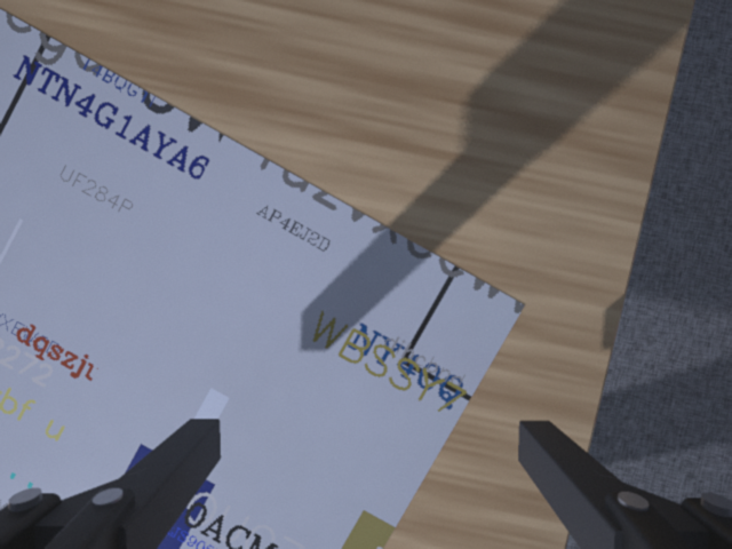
Report the depth value at the spot at pixel <104, 98>. Answer in a sentence. The spot at pixel <104, 98> lies at roughly 0.122 m from the camera.
How far back from the lens is the spot at pixel <197, 17>? Answer in a sentence. The spot at pixel <197, 17> is at a depth of 0.121 m.
distance camera the spot at pixel <144, 400>
Answer in a sentence. The camera's distance to the spot at pixel <144, 400> comes out to 0.126 m.
